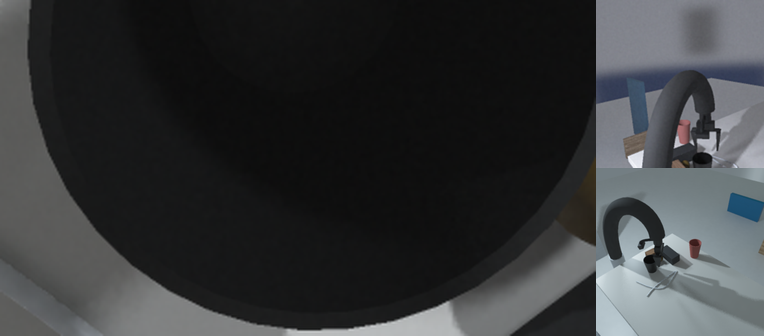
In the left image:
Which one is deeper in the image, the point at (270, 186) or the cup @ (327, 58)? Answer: The cup @ (327, 58)
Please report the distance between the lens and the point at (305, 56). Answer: 188 mm
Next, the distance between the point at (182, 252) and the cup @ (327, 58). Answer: 85 mm
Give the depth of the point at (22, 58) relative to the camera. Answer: 188 mm
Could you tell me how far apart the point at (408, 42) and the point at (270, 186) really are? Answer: 51 mm
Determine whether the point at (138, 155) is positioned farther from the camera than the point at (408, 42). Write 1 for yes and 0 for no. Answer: 0
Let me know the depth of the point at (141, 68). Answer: 140 mm
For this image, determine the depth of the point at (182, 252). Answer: 118 mm
